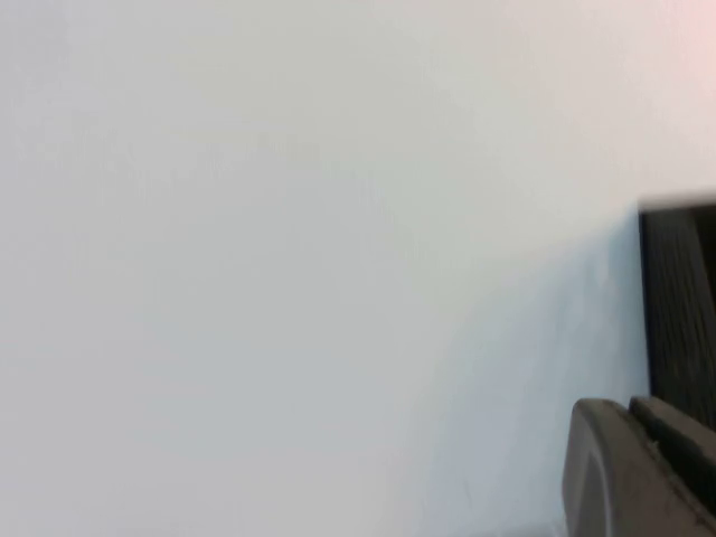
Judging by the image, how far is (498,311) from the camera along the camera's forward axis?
0.631m

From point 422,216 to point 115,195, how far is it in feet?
0.878

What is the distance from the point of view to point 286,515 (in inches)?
24.56

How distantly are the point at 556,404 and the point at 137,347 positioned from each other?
15.37 inches

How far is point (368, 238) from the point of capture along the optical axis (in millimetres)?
610

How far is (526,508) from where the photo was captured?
653mm

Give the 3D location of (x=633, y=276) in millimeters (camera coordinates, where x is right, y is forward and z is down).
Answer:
(264, 645, -1)

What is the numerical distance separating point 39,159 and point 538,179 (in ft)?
1.430

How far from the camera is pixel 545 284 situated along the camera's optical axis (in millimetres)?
634

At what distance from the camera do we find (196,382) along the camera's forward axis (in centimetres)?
60.2

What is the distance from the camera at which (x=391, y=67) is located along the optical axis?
59.9 centimetres

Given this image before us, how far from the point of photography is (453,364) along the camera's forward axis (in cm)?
63.0

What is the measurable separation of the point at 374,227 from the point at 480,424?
21.2 cm

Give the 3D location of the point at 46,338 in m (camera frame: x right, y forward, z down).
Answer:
(-0.263, 0.580, 0.052)

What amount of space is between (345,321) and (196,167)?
189 mm

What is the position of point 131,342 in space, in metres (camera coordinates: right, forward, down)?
(-0.194, 0.591, 0.057)

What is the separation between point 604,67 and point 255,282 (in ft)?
1.221

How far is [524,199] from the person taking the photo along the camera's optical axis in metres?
0.624
